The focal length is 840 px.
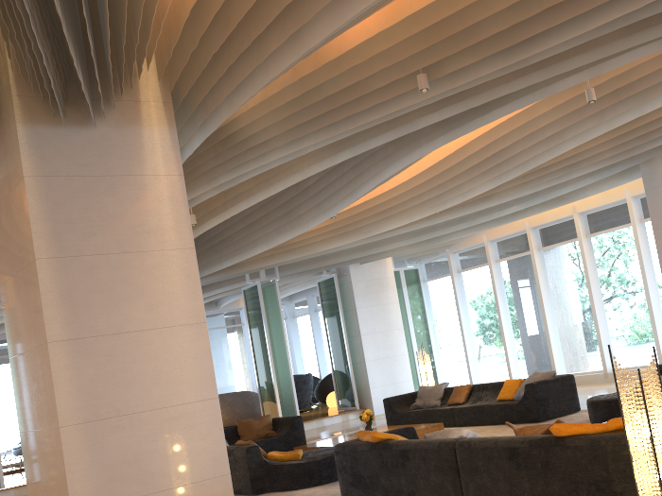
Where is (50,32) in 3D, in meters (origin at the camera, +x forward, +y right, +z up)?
(5.63, -1.78, 1.37)

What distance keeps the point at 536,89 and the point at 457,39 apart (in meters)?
1.50

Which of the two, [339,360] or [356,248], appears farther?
[339,360]

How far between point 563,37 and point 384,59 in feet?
5.05

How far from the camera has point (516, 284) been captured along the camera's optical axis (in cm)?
1864

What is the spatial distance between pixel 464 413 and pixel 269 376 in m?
6.61

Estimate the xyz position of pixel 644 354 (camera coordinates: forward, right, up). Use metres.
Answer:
(15.81, 6.11, -2.08)

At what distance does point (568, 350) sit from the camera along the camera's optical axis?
17.4m

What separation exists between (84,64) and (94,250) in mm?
1403

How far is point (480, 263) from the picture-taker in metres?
19.6

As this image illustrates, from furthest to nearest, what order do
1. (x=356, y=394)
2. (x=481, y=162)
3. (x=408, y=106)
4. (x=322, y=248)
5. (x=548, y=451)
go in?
(x=356, y=394)
(x=322, y=248)
(x=481, y=162)
(x=408, y=106)
(x=548, y=451)

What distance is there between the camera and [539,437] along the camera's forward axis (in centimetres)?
581

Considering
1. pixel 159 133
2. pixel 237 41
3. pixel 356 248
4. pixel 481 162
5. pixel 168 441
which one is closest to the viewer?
pixel 237 41

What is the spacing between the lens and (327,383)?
2312cm

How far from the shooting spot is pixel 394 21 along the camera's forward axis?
21.9ft

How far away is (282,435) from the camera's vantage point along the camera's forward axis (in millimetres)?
13979

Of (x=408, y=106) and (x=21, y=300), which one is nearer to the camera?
(x=21, y=300)

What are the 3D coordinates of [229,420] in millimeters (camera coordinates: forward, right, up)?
(20420, -2435, -4177)

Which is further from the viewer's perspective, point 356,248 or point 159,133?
point 356,248

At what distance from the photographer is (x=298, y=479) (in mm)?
9496

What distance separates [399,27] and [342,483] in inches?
166

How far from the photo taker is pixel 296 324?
27054 mm

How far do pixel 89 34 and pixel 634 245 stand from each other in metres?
12.8
